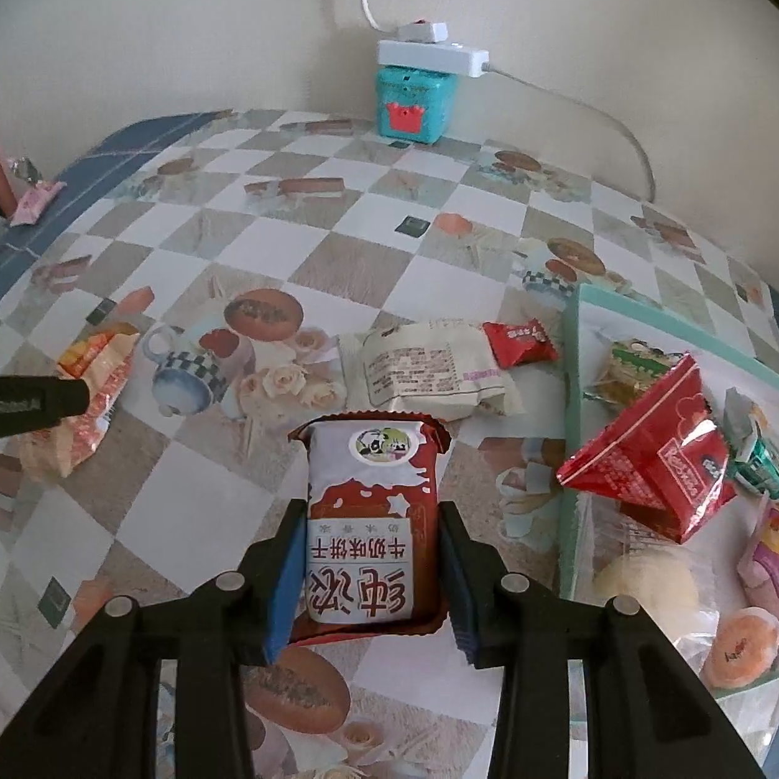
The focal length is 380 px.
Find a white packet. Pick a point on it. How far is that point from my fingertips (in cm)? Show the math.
Where the fingertips would meet: pixel (370, 515), depth ≈ 12.9 cm
White packet: pixel (438, 367), depth ≈ 18.4 cm
Forward = object depth - fingertip depth = 18.4 - 12.9 = 5.5 cm
Right of the fingertips ≈ 3.3 cm
Down from the fingertips ≈ -5.7 cm
Straight-line distance = √(forward² + right² + down²) = √(5.5² + 3.3² + (-5.7)²) = 8.6 cm
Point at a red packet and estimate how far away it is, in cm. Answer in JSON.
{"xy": [517, 345], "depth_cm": 19.5}
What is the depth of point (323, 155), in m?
0.333
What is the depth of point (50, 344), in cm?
21.8
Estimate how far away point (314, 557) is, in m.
0.102
